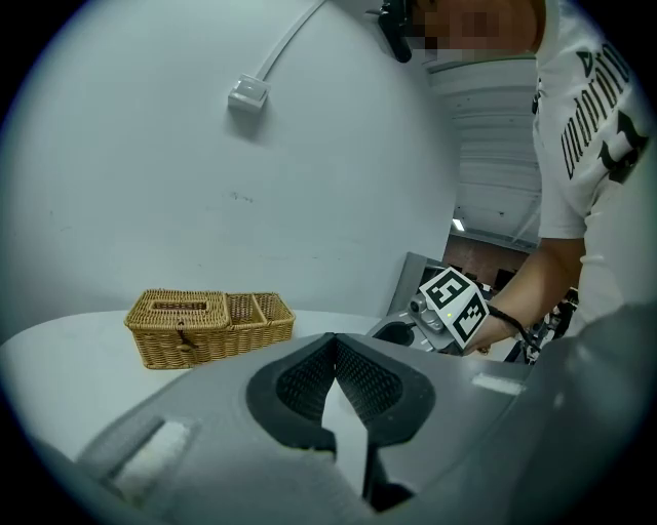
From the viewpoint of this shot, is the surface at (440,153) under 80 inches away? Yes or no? Yes.
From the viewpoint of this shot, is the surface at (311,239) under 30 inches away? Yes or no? Yes.
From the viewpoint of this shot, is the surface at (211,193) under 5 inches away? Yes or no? No.
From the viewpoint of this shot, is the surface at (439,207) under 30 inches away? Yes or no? No.
